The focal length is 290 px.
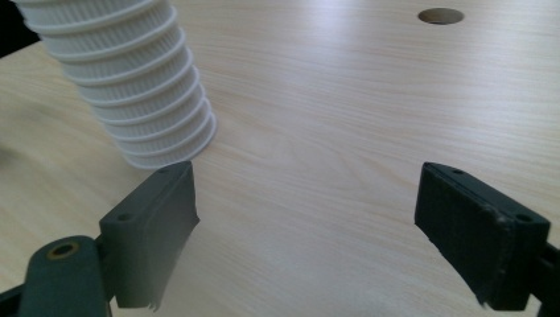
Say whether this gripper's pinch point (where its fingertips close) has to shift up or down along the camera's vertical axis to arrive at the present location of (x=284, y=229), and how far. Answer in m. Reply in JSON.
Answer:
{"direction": "down", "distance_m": 0.034}

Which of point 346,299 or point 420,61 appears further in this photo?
point 420,61

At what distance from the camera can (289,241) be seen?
0.523 ft

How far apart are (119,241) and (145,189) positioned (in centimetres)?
1.7

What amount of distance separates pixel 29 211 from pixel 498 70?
0.384 m

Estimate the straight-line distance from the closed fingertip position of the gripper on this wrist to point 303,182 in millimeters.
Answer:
75

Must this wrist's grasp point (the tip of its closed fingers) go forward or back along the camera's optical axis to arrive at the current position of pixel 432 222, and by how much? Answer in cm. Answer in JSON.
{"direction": "back", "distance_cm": 2.2}

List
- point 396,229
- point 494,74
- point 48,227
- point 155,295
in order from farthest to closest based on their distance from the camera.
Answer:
point 494,74 → point 48,227 → point 396,229 → point 155,295

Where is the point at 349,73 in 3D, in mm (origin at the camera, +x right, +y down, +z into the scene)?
(66, -80, 272)

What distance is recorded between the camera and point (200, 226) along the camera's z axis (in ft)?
0.571

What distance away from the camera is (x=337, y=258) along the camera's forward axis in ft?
0.489

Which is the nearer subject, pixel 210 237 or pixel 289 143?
pixel 210 237

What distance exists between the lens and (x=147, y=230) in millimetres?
66

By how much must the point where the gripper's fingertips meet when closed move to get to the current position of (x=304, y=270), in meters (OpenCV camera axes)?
(0.004, 0.051, 0.035)

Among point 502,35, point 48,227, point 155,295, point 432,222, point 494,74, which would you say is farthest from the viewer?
point 502,35

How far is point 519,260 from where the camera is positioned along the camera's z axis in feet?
0.212

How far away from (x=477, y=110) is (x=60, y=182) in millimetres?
321

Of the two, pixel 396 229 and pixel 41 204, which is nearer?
pixel 396 229

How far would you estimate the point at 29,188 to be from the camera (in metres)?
0.219

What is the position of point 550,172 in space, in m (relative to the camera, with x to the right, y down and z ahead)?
(0.158, 0.008, 0.167)

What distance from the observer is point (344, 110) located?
23.4 centimetres

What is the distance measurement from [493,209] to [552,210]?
0.125m

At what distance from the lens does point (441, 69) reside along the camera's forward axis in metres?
0.257

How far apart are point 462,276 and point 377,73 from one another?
22.2 centimetres

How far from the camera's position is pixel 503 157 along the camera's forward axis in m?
0.179

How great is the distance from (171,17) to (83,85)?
6.4 cm

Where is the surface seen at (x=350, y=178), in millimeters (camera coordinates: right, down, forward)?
(46, 13, 184)
